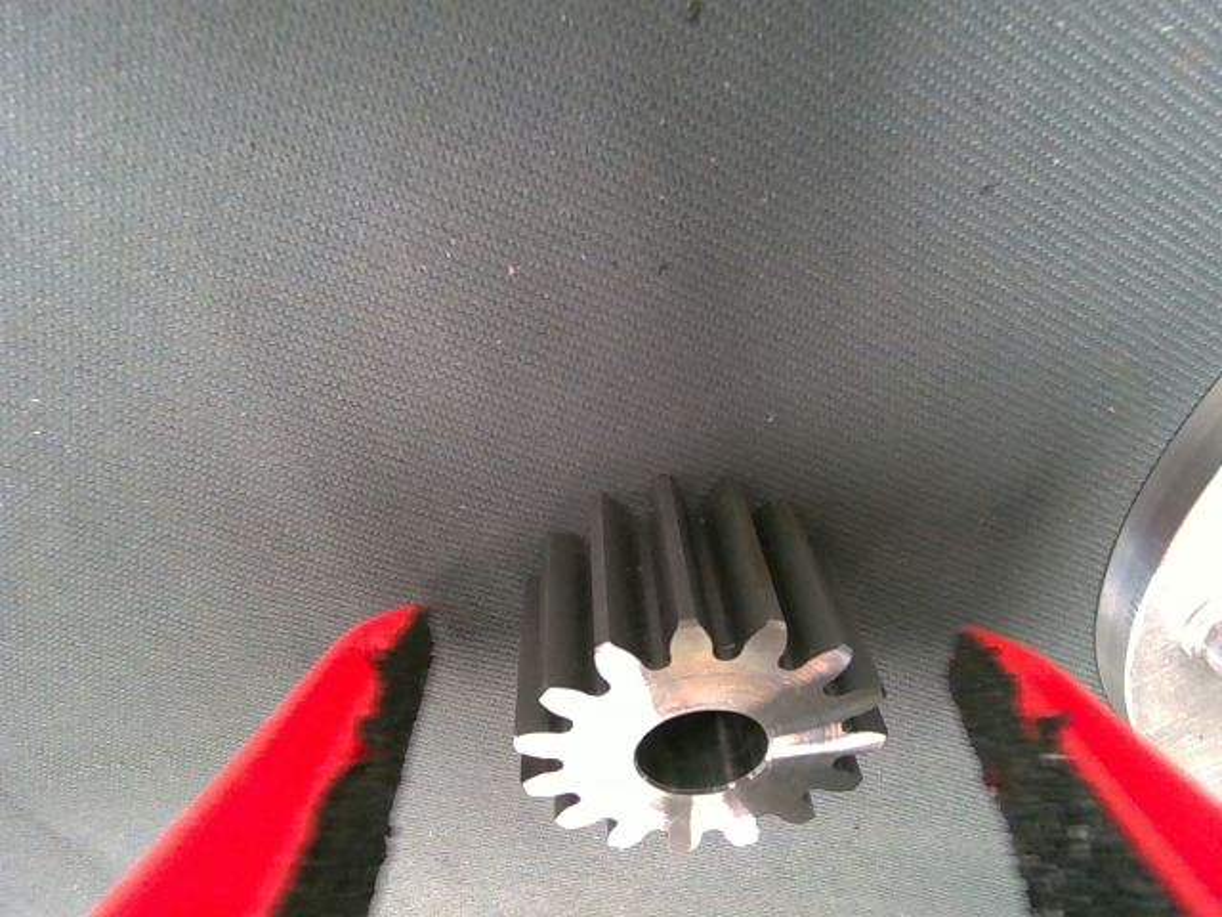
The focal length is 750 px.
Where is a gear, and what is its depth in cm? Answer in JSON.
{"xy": [736, 705], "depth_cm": 7.6}
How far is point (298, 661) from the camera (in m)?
0.104
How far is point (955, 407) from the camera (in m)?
0.087
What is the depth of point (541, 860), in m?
0.137
